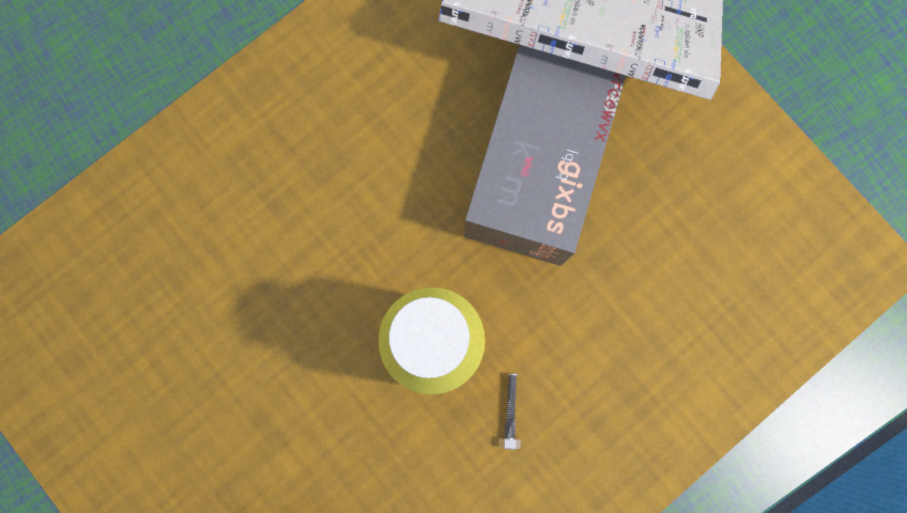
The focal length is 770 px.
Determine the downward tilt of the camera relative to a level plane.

82 degrees.

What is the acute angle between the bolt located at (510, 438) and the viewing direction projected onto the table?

3 degrees.

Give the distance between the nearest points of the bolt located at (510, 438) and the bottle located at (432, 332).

1.7cm.

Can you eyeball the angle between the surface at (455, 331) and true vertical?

90 degrees.

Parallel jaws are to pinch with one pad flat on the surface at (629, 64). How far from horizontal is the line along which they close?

33 degrees.

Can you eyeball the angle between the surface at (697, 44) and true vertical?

57 degrees.

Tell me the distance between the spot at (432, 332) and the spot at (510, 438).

11.8cm.

